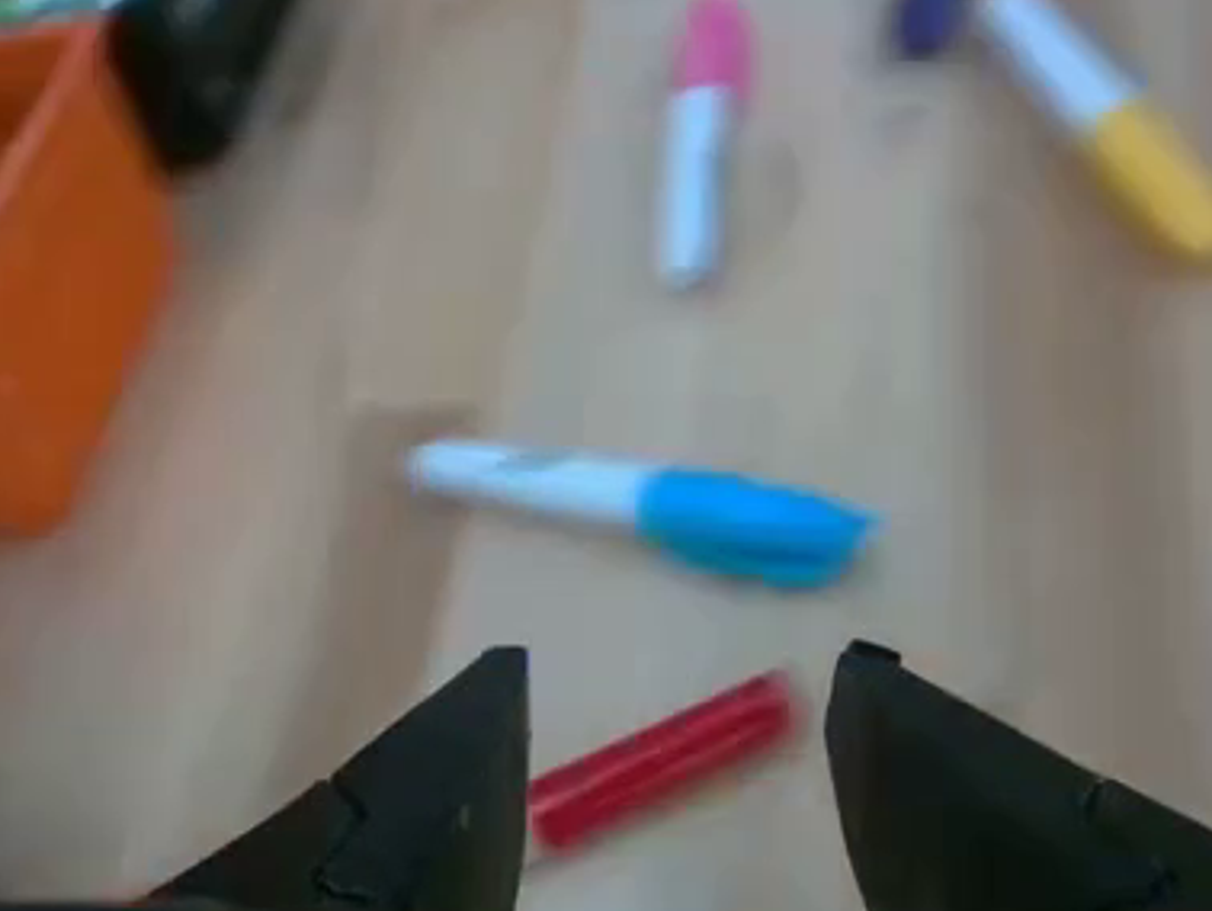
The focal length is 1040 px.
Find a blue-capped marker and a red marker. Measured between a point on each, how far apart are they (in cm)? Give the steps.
Blue-capped marker: at (745, 527), depth ≈ 17.4 cm
Red marker: at (630, 777), depth ≈ 16.5 cm
Gap in the image plane ≈ 4.4 cm
Depth gap = 17.4 − 16.5 = 0.9 cm
Straight-line distance = √(gap in the image plane² + depth gap²) = √(4.4² + 0.9²) = 4.5 cm
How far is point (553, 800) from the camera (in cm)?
16.6
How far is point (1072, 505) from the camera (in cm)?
17.3
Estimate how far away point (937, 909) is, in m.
0.081
